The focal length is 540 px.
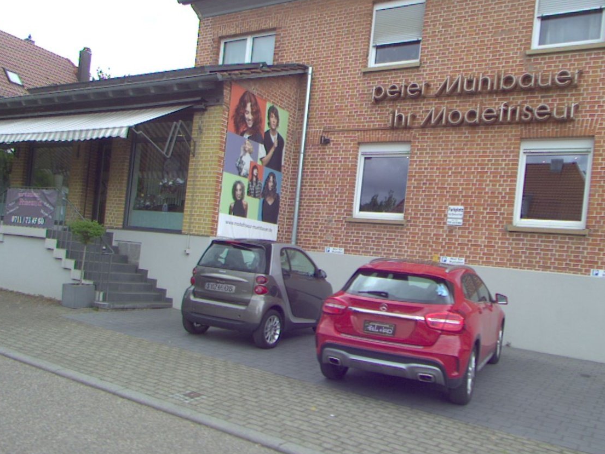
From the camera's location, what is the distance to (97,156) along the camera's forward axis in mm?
13760

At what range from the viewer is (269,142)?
1234 cm

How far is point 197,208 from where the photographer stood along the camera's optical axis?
1130 centimetres

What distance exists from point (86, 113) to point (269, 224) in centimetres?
520

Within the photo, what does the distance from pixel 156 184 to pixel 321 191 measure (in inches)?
153

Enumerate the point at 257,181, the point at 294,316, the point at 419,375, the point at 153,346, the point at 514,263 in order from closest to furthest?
the point at 419,375 → the point at 153,346 → the point at 294,316 → the point at 514,263 → the point at 257,181

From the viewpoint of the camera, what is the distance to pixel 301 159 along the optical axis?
1274cm

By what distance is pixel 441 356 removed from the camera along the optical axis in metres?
5.31

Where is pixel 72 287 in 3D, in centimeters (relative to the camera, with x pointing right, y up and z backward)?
(-415, -107, -1004)

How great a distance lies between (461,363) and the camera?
5.33 m

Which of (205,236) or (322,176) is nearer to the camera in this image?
(205,236)

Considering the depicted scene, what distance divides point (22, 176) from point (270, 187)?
7.12 meters

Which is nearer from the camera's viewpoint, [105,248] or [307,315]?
[307,315]

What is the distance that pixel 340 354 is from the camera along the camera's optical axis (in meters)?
5.78

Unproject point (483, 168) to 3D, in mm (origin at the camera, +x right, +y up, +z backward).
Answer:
(3568, 1107, -10576)

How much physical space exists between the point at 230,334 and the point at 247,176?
12.9 feet

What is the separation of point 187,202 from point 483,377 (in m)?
6.93

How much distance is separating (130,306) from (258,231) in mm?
3196

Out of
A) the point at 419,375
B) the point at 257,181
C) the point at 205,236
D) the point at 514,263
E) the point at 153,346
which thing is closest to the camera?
the point at 419,375

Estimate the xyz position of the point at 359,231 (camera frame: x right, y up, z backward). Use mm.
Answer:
(1270, -98, -11929)

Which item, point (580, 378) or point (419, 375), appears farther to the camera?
point (580, 378)

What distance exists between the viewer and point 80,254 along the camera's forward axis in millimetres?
11109

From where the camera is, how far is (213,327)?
8.28 meters
